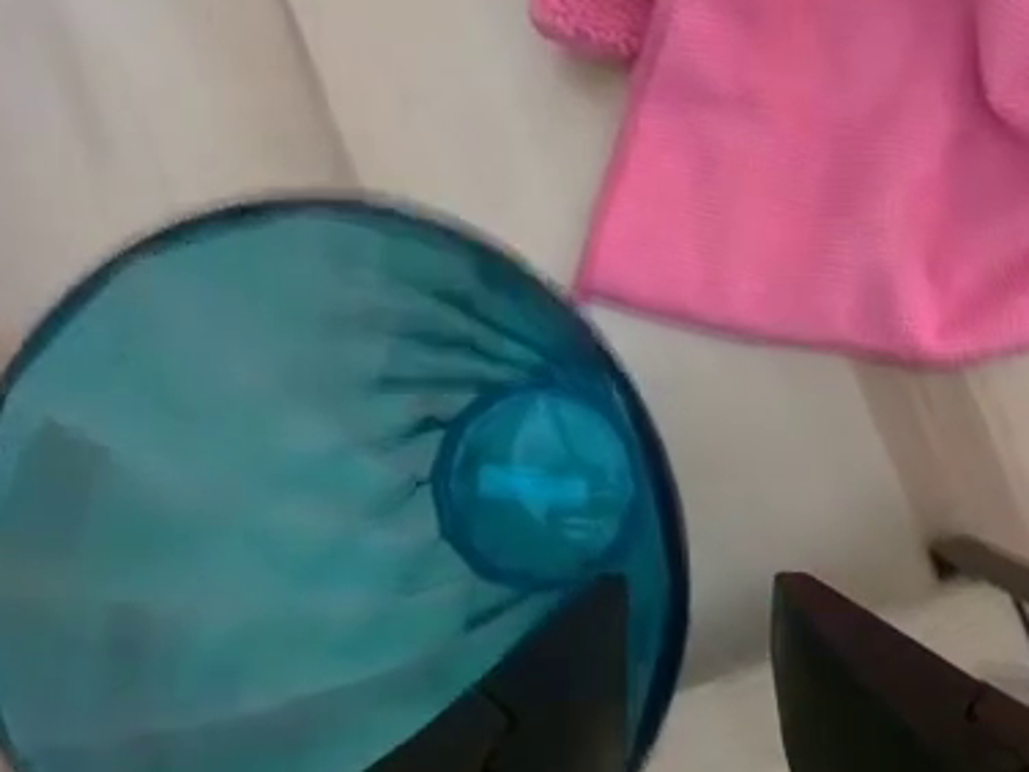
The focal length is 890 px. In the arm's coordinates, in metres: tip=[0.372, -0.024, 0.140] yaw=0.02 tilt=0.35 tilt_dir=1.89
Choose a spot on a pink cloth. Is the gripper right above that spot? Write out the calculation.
Pink cloth: at (972, 157)
Where the gripper would land: (720, 509)
Error right in the picture ≈ 0.065 m
Error up in the picture ≈ 0.096 m
Picture right, in the arm's axes = (cos(yaw), sin(yaw)) = (cos(0.02), sin(0.02)) = (1.000, 0.020)
Picture up, in the arm's axes = (-sin(yaw), cos(yaw)) = (-0.020, 1.000)
Move = error right × picture right + error up × picture up = 0.065 × (1.000, 0.020) + 0.096 × (-0.020, 1.000) = (0.063, 0.097) m
Goal = tip + move = (0.372, -0.024) + (0.063, 0.097) = (0.435, 0.073) m
Distance to move = √(0.063² + 0.097²) = 0.116 m
Lined up (within 0.02 m)? 0.116 ≥ 0.02, so no
